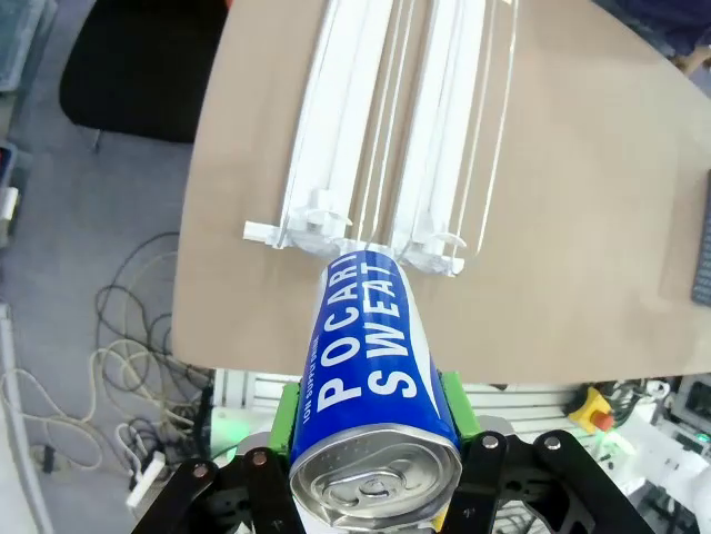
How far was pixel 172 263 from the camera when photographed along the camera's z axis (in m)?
1.212

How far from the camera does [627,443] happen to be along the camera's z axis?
72.5 centimetres

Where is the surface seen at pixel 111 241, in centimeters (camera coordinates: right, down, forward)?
(-79.6, -10.1, 114.8)

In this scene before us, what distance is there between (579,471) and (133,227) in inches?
52.76

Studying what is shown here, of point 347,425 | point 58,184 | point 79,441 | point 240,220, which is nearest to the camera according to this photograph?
point 347,425

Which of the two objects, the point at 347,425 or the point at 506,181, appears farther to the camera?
the point at 506,181

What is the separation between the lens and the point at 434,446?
96 millimetres

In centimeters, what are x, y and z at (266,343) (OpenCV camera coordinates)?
(-9.7, 7.5, 42.3)

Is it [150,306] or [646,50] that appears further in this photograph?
[150,306]

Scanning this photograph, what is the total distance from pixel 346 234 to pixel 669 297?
2.019 ft

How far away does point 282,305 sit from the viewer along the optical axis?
1.377 ft

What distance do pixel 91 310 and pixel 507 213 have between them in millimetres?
1302

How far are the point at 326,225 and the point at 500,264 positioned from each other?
0.726 ft

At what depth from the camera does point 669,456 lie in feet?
2.024

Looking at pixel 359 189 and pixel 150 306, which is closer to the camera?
pixel 359 189

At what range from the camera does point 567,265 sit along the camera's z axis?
0.502 m

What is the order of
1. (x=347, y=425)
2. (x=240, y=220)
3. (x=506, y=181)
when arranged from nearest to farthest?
(x=347, y=425) → (x=240, y=220) → (x=506, y=181)

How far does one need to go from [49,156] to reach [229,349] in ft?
3.914

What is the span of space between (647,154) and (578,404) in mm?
515

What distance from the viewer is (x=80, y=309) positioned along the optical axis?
1.152 metres

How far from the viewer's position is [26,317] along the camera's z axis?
1098mm

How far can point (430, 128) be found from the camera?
1.362 feet

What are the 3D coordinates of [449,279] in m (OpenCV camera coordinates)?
(0.109, 0.008, 0.462)
